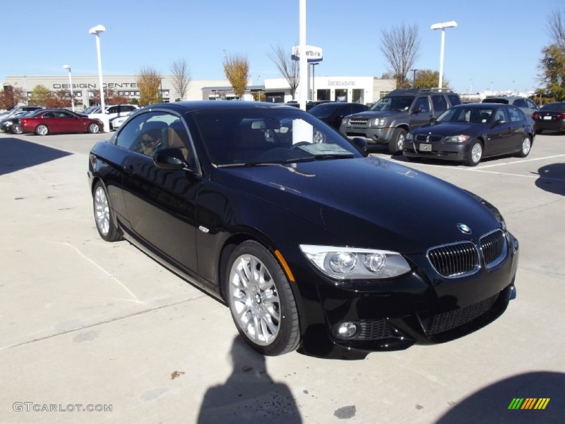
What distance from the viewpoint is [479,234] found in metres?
3.07

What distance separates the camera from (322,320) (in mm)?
2701

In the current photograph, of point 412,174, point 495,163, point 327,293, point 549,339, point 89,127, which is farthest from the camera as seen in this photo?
point 89,127

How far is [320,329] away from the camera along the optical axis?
8.93 ft

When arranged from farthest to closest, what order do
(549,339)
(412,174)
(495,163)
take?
(495,163), (412,174), (549,339)

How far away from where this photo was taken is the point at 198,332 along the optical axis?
348 cm

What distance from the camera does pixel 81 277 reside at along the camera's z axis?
14.8ft

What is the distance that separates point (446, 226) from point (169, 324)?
208 cm

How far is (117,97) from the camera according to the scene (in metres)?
72.3

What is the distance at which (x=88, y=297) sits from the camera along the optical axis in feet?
13.4

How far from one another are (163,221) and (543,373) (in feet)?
9.65

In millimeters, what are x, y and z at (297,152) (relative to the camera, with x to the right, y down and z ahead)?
(125, -509, 4168)

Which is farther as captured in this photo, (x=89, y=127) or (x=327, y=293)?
(x=89, y=127)

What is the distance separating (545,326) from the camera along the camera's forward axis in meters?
3.56

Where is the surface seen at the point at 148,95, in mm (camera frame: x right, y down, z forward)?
(-15293, -13221, 55281)

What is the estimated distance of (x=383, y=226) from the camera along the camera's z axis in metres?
2.85

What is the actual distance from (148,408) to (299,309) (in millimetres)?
988

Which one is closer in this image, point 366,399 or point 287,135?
point 366,399

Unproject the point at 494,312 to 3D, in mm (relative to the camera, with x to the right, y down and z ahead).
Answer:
(1357, 646, 3115)

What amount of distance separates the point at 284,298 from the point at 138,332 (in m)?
1.27

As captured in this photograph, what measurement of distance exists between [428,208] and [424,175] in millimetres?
1019

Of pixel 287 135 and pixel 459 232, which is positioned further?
pixel 287 135

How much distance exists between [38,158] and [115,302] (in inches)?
475
